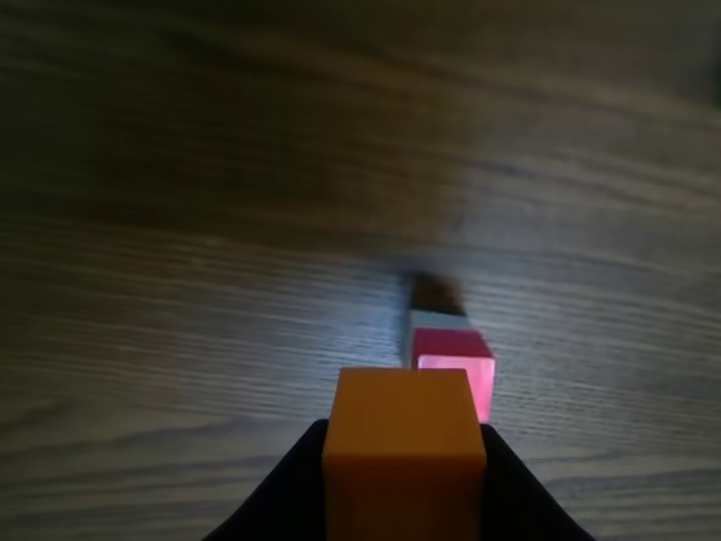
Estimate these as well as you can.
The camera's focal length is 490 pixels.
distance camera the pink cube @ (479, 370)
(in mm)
Approx. 162 mm
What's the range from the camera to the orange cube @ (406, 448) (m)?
Approx. 0.076 m
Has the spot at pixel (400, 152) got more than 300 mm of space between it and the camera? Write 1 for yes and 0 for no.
0
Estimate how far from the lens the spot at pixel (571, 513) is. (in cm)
Approx. 23.1 cm
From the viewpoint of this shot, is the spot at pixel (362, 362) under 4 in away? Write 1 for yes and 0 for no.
0
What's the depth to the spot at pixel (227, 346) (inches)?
Approx. 8.5 in
